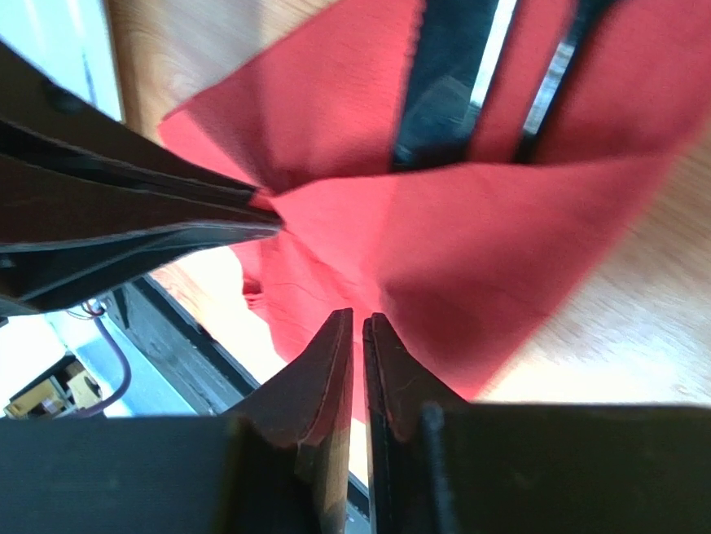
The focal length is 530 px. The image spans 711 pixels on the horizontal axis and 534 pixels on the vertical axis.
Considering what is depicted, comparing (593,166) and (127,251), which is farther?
(127,251)

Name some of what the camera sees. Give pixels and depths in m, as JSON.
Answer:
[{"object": "utensils", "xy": [450, 82], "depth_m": 0.111}]

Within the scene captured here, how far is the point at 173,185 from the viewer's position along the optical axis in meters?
0.143

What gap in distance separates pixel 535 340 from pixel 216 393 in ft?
1.012

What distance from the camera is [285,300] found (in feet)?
0.648

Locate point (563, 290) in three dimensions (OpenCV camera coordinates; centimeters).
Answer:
(4.6, 0.5, 11.7)

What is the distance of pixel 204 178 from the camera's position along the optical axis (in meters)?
0.151

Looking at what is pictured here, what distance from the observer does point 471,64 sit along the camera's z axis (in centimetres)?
10.5

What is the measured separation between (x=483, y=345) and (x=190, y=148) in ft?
0.419

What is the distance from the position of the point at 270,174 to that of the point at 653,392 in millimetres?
124

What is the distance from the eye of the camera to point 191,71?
7.14 inches

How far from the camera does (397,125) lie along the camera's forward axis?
128 millimetres

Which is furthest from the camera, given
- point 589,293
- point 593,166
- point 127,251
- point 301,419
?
point 127,251

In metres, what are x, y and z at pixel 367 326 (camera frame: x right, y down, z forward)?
(0.003, 0.015, 0.132)

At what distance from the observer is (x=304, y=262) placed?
0.178 m

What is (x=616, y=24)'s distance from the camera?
0.084m

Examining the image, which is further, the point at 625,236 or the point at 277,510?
the point at 625,236

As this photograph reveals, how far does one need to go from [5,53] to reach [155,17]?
8.5 cm
